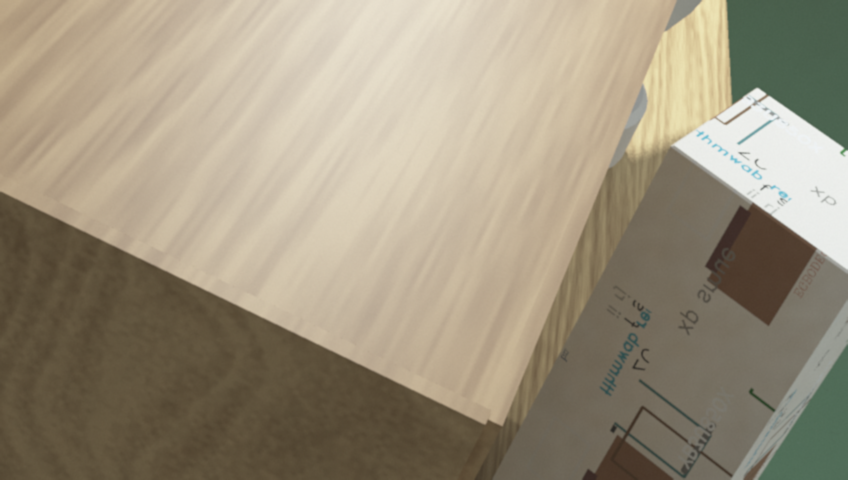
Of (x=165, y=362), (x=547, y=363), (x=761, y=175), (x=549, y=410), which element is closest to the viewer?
(x=165, y=362)

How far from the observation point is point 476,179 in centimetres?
47.5

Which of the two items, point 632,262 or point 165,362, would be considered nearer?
point 165,362

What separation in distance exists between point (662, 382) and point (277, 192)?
0.257 meters

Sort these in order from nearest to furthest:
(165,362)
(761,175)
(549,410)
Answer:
(165,362)
(761,175)
(549,410)

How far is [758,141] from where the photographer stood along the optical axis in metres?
0.648

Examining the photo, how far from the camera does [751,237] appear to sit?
0.623m

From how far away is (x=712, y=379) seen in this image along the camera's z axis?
2.140 ft

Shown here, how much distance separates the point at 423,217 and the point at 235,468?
0.074 m

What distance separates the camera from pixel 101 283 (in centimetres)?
41.7

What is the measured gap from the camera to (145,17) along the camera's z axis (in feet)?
1.571

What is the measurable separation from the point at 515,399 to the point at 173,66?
0.369 metres

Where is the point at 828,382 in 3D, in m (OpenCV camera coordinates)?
(0.459, 0.162, 2.167)

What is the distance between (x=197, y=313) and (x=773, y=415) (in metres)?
0.289

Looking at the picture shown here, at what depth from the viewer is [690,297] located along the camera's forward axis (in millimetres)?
645

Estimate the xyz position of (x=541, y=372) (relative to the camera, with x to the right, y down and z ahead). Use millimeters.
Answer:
(51, 57, 824)

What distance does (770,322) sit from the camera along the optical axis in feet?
2.069

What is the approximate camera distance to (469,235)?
457mm

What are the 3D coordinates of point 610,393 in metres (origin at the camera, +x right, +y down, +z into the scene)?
(0.066, 0.055, 0.680)

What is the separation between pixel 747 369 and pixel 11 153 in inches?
11.97

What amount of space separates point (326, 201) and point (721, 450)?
0.261 m
